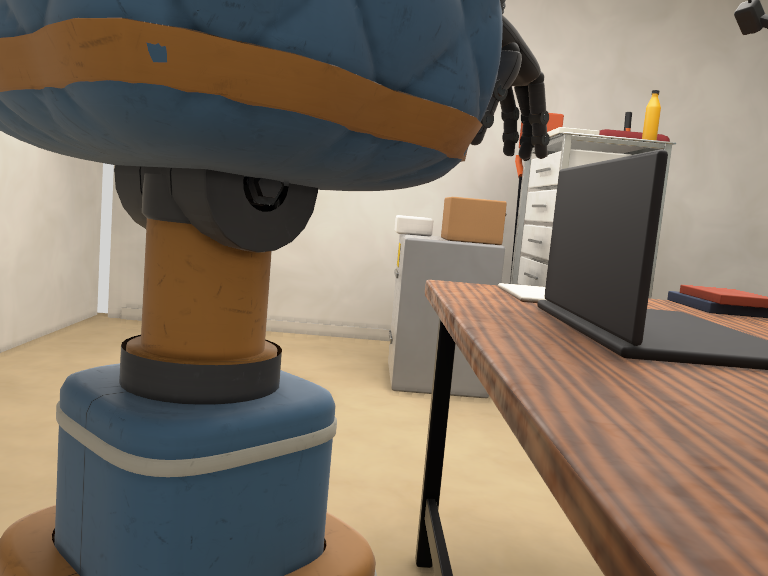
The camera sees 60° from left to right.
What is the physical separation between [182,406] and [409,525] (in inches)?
63.23

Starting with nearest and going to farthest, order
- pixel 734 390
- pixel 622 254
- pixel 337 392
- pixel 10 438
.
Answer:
1. pixel 734 390
2. pixel 622 254
3. pixel 10 438
4. pixel 337 392

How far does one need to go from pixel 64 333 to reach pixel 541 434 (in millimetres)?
4010

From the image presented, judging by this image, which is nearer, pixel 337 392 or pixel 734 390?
pixel 734 390

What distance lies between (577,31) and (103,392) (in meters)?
4.589

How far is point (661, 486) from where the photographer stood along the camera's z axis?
1.490 feet

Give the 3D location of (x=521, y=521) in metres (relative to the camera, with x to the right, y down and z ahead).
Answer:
(0.421, 0.715, 2.046)

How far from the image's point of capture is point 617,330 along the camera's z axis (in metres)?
0.944

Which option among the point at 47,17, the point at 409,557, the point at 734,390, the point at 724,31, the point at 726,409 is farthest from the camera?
the point at 724,31

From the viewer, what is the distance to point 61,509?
52.7 cm

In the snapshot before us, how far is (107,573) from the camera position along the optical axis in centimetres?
47.2

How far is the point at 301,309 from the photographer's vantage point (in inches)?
182.42

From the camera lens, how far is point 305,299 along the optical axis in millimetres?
4626

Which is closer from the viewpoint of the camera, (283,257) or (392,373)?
(392,373)

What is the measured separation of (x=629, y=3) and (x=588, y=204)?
3.971 meters

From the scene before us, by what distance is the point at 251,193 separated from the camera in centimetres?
48.1

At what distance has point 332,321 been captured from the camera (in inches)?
183.01

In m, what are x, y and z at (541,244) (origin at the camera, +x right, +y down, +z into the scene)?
(0.847, -0.234, 3.592)

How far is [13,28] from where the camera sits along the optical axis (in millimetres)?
385

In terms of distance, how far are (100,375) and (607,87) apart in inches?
179.05

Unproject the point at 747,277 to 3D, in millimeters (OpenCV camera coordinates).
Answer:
(2545, -74, 4678)

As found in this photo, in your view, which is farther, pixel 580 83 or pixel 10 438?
pixel 580 83

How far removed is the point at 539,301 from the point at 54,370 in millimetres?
2699
